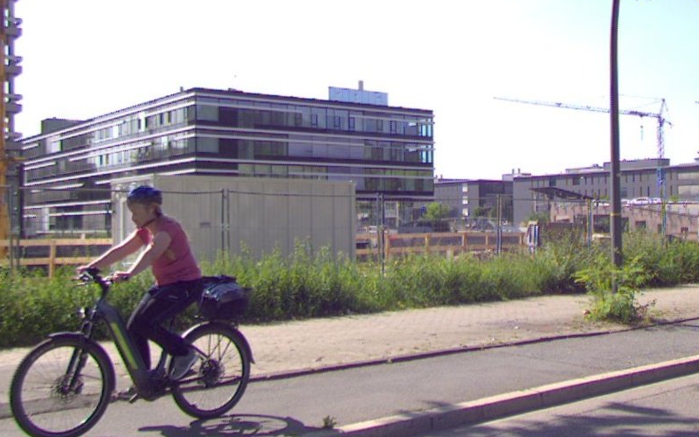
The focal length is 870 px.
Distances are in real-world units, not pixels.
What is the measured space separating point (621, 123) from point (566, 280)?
4620 mm

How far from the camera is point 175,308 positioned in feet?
21.2

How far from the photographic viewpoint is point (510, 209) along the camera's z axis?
63.3 ft

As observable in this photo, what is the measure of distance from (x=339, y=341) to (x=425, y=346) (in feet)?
3.89

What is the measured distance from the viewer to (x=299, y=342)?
34.7ft

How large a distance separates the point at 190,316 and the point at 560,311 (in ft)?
28.2

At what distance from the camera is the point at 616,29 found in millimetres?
13186

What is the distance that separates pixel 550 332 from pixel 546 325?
2.54ft

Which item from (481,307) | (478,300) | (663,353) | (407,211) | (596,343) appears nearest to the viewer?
(663,353)

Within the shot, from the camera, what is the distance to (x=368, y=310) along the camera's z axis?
13.7 m

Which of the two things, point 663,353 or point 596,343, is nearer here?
point 663,353

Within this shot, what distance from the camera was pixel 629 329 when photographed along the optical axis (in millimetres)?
12043

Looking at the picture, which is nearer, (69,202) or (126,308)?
(126,308)

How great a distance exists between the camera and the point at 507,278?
16140mm

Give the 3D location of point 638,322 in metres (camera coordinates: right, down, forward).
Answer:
(4.24, 1.47, 12.46)

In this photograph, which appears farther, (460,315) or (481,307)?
(481,307)

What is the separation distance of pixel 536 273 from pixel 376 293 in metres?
4.07

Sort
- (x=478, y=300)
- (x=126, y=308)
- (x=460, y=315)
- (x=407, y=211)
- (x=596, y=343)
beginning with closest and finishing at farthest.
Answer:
(x=126, y=308), (x=596, y=343), (x=460, y=315), (x=478, y=300), (x=407, y=211)

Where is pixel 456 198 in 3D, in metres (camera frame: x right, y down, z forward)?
(2.29, -0.39, 18.12)

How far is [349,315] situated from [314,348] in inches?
128

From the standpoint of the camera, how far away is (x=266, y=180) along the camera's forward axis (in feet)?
73.1

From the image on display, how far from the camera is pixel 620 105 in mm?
13348

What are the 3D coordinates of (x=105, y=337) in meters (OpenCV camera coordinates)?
(-1.70, 0.81, 6.25)
